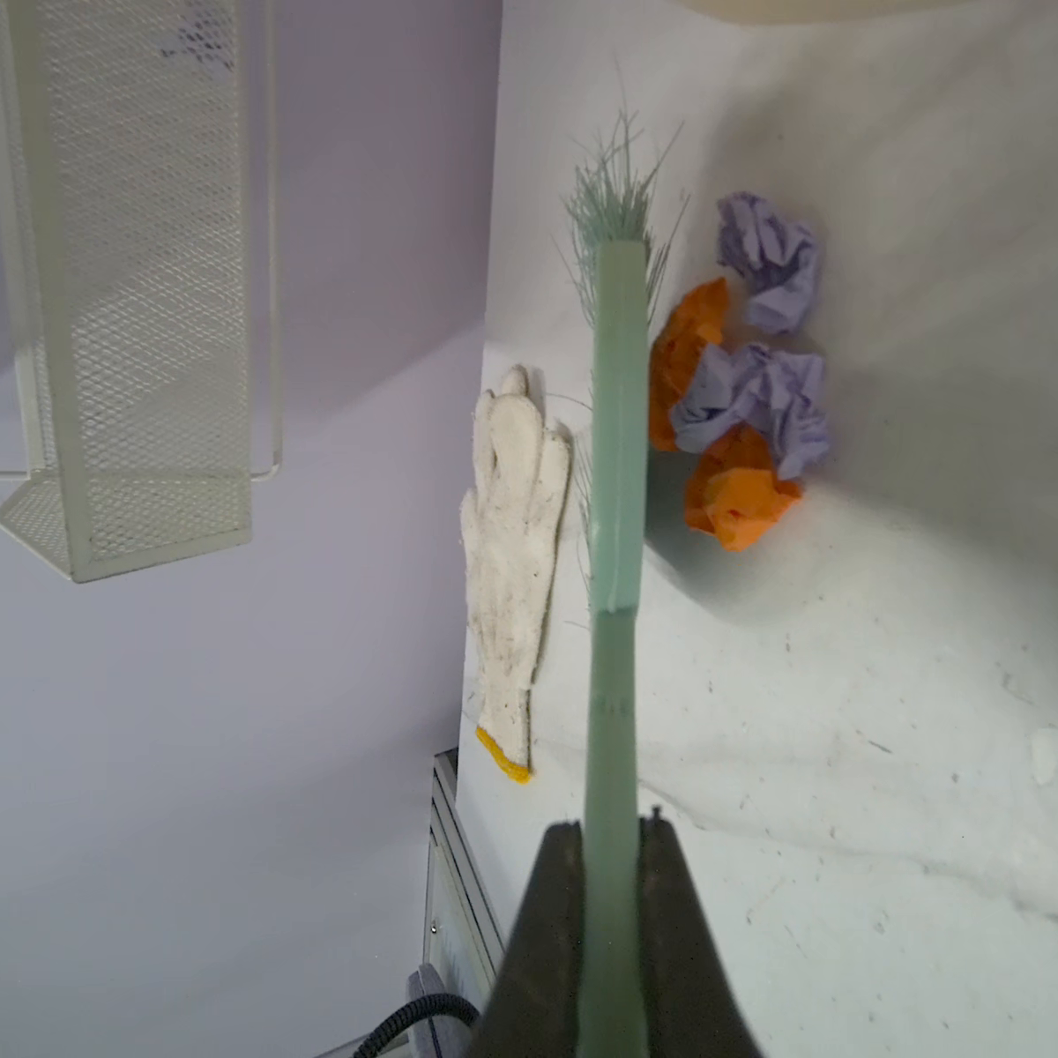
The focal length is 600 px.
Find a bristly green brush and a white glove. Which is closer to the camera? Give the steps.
Bristly green brush: pixel (611, 817), depth ≈ 8.4 cm
White glove: pixel (523, 457), depth ≈ 31.7 cm
Compare the depths: 8.4 < 31.7
Closer: bristly green brush
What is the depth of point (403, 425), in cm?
42.6
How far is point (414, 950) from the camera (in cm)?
58.9
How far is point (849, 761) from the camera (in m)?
0.151
